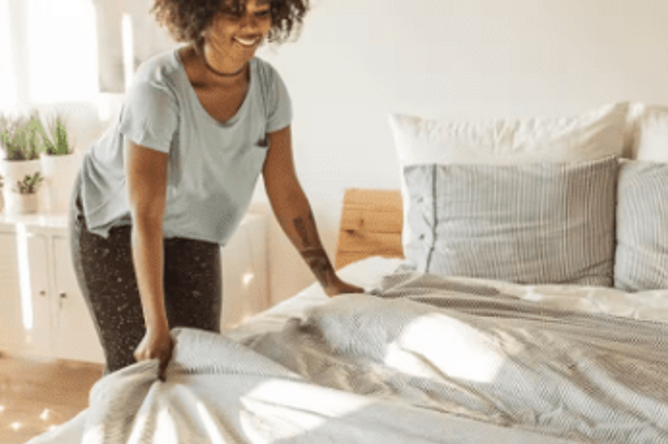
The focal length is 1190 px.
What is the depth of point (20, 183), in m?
4.395
